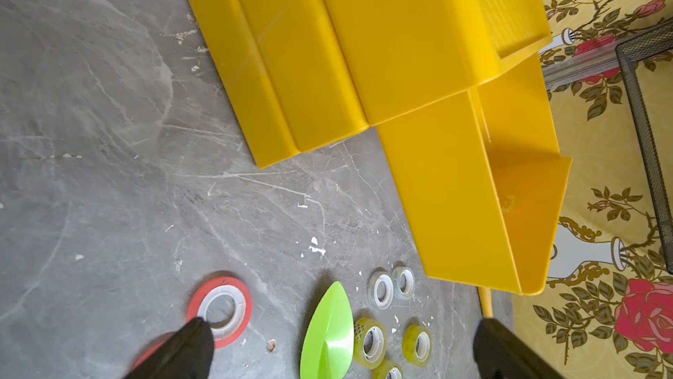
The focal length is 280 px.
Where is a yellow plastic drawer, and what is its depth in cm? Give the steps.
Position in the image: (480, 168)
Edge pixels: (457, 93), (524, 293)
Size in pixels = sqrt((524 - 457)**2 + (293 - 93)**2) = 211 px
Actual size ~ 10.6 cm
Depth = focal length * actual size / size in pixels = 280 * 10.6 / 211 = 14.1 cm
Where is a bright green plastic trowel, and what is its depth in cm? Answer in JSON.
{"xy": [327, 348], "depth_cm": 30.3}
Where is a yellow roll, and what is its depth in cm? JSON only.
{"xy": [369, 359], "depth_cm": 32.7}
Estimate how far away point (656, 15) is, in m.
0.582
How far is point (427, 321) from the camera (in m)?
0.436
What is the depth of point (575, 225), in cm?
66.9
